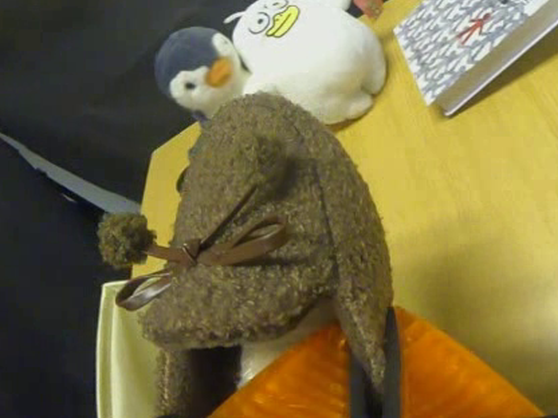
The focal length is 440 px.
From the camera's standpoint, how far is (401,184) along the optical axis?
448 mm

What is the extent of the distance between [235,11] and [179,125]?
0.33 metres

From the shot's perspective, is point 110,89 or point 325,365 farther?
point 110,89

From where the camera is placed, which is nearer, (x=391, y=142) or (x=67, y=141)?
(x=391, y=142)

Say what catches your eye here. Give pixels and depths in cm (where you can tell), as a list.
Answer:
- plush penguin [199, 70]: 46.2 cm
- white plush duck [315, 47]: 46.2 cm
- white wall [120, 374]: 36.0 cm
- patterned book [494, 8]: 36.6 cm
- brown fuzzy shoe [268, 233]

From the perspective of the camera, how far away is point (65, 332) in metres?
0.89

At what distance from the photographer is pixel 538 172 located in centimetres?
34.4

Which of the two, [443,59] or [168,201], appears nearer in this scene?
[443,59]

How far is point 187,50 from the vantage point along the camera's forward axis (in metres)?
0.46

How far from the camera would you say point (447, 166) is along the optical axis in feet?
1.37

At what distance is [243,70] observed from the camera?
49.8 centimetres

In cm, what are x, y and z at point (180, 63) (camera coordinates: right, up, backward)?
(-11.6, 17.8, -45.8)

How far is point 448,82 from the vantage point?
1.311 ft

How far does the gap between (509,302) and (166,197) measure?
0.60 metres

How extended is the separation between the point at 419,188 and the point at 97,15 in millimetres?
698

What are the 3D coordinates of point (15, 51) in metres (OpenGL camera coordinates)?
(-0.590, 0.342, -0.767)

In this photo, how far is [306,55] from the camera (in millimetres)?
465

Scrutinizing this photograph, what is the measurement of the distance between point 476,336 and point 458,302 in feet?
0.14
